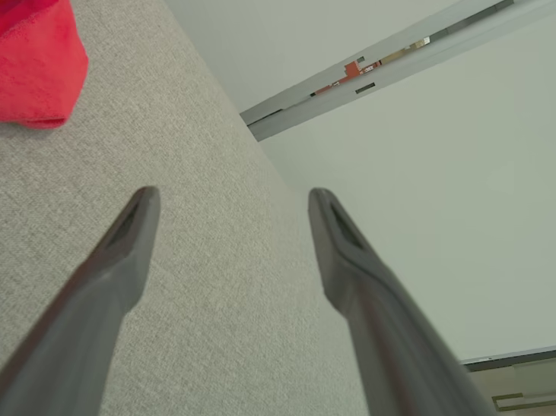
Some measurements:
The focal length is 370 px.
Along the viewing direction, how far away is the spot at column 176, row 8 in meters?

0.591

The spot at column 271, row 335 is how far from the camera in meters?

0.301

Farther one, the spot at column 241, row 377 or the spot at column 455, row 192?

spot at column 455, row 192

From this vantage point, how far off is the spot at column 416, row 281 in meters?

1.003

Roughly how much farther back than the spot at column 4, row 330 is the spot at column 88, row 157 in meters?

0.056

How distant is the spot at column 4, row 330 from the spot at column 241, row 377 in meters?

0.157

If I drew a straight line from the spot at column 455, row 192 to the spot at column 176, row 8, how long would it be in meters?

0.655

